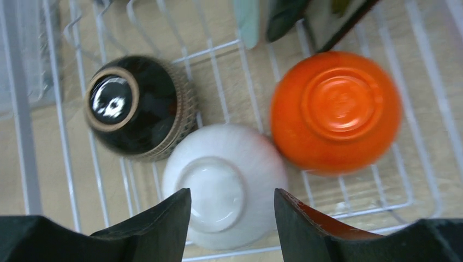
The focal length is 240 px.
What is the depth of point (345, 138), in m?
0.163
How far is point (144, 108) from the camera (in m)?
0.201
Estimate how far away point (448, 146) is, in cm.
21.4
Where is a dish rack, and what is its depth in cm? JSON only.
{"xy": [66, 181], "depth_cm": 31.0}
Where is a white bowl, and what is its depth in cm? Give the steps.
Position in the image: (225, 162)
Edge pixels: (194, 131), (259, 238)
Size in pixels = sqrt((259 - 194)**2 + (238 - 131)**2) = 125 px
True size ~ 9.7 cm
Depth = focal length * true size / size in pixels = 240 * 9.7 / 125 = 18.6 cm
